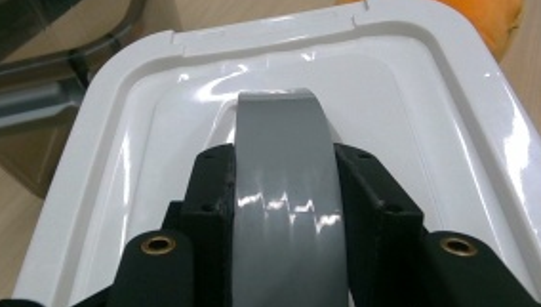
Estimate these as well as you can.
Pick the farther one: the spot at pixel (88, 252) or the spot at pixel (157, 132). Answer in JSON.
Answer:
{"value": "spot at pixel (157, 132)"}
i need the depth for the lid located at (435, 113)
I need it in cm. Answer in JSON.
Answer:
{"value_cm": 14.8}
Which is more close to camera, the spot at pixel (399, 10) or the spot at pixel (540, 243)? Answer in JSON.
Answer:
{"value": "spot at pixel (540, 243)"}
How far into the scene is the spot at pixel (418, 12), counting from the camera, in cm? Answer in JSON.
Answer:
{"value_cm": 17.7}
Please tell me the depth of the spot at pixel (294, 206) as seen from the camera. I need it in cm. Answer in JSON.
Answer:
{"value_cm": 8.7}
How far does the spot at pixel (214, 100) lie from the point of view of this shot, in cm? Answer in JSON.
Answer:
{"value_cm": 17.7}
